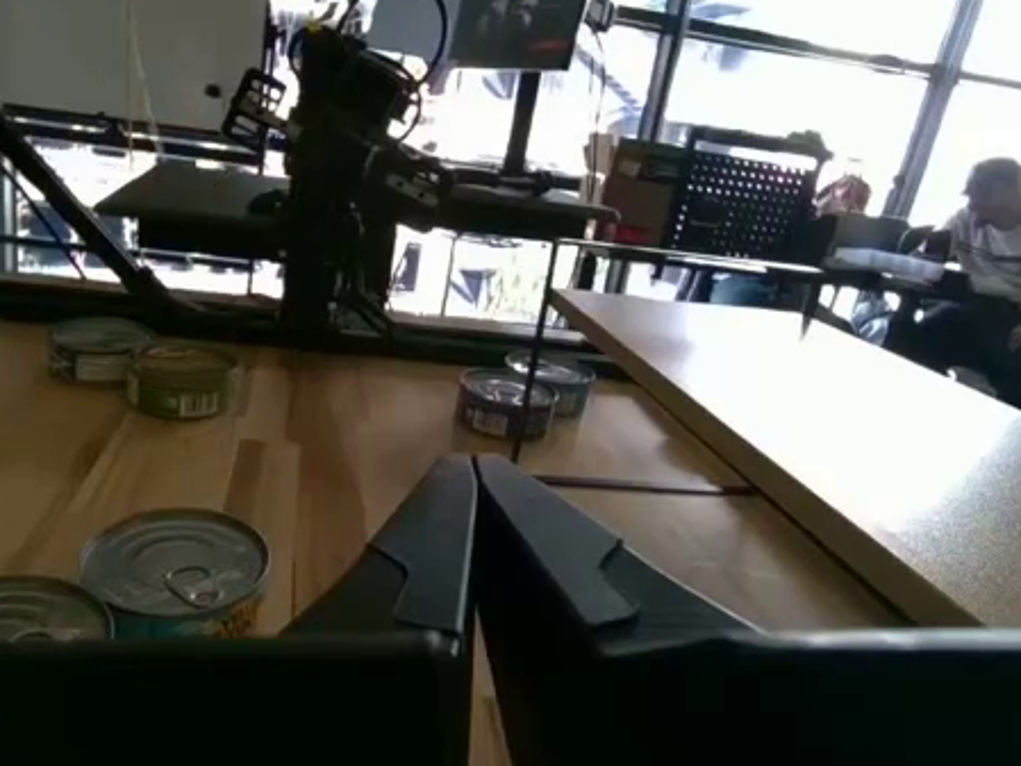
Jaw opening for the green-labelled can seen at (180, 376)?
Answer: 7.8 cm
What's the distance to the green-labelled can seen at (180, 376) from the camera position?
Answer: 55.3 cm
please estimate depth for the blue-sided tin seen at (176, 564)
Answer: 33.9 cm
